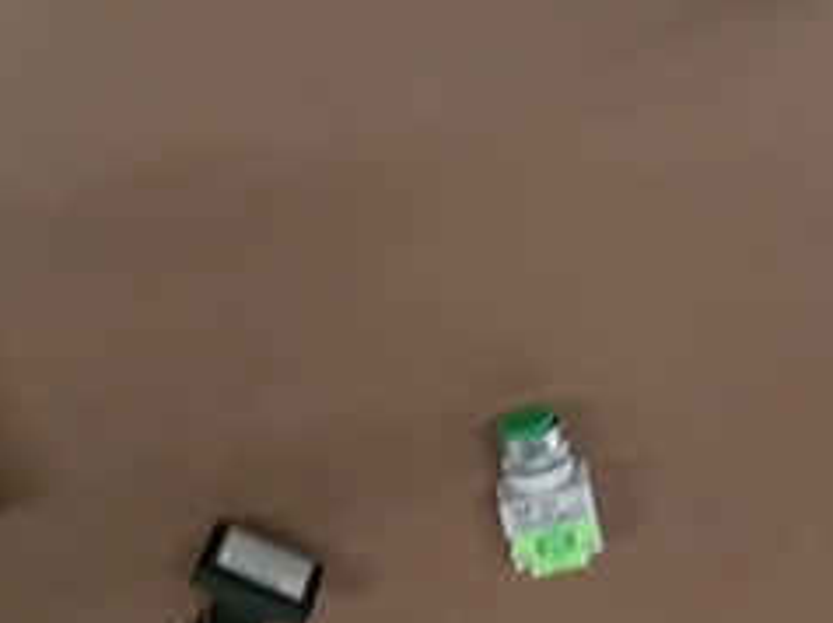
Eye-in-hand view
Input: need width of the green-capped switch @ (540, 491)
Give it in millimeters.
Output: 38 mm
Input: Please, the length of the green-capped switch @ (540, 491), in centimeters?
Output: 6.8 cm
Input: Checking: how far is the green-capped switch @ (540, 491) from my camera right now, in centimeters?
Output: 54.7 cm
